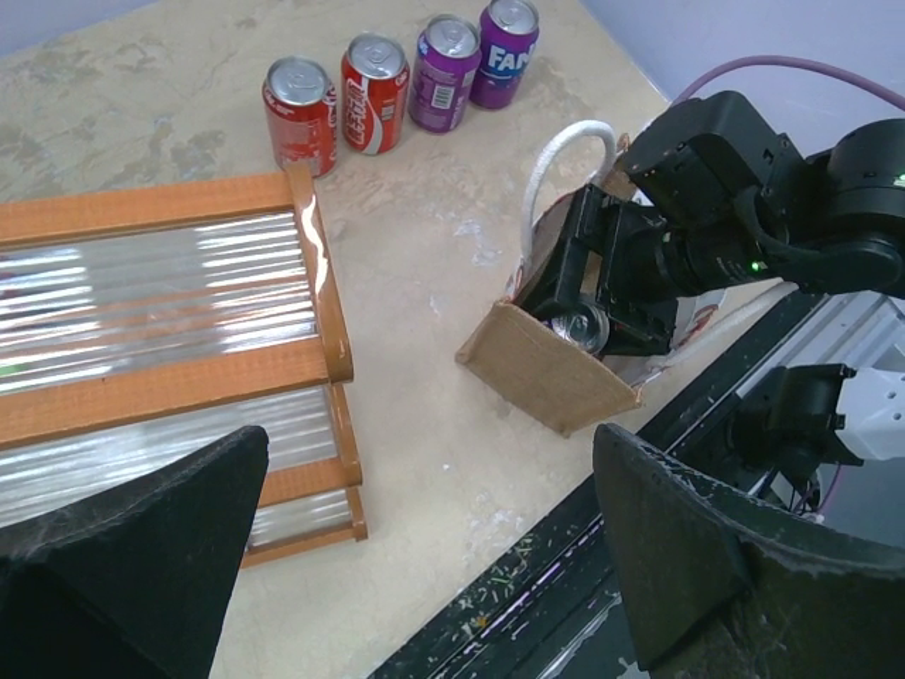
**Question:** How far does the arm still need to advance before the fingertips are even with the wooden rack near 171,283? Answer in a sentence.
**Answer:** The approach depth from the fingertips to the wooden rack near 171,283 is about 0.102m.

**Question:** What's the left-right separation from the fingertips to the wooden rack near 171,283? Answer in a sentence.
**Answer:** Centering the tool tip on the wooden rack near 171,283 calls for a sideways translation of 0.119m left.

